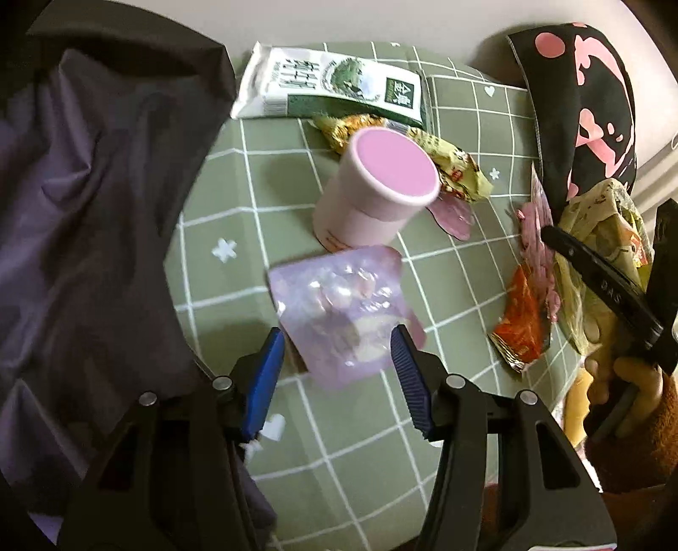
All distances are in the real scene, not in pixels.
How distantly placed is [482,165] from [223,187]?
0.848 ft

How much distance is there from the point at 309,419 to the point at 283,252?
3.75 inches

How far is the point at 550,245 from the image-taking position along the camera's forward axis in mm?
175

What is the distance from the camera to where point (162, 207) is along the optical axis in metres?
0.125

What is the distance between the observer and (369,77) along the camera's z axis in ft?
0.559

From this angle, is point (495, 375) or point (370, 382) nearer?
point (370, 382)

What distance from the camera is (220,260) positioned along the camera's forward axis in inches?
5.40

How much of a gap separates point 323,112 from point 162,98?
131 mm

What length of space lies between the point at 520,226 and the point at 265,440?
316 millimetres

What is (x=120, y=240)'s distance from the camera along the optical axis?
94 millimetres

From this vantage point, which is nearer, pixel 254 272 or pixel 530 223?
pixel 254 272

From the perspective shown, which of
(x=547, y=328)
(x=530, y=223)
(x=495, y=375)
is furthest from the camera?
(x=530, y=223)

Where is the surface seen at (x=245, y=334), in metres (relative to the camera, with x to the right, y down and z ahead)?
(-0.048, 0.033, 0.129)

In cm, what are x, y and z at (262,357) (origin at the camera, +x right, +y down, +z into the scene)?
(-2.8, 3.3, 9.3)

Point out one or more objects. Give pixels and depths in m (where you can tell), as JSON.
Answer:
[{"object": "green-white milk carton", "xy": [335, 85], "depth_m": 0.170}, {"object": "pink cup", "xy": [382, 191], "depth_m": 0.106}, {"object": "lilac pouch", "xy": [339, 297], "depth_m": 0.150}, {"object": "dark jacket", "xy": [85, 212]}]

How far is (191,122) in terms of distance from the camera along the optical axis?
0.147 meters

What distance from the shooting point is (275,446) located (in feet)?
0.367

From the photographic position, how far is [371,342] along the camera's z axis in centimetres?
14.8
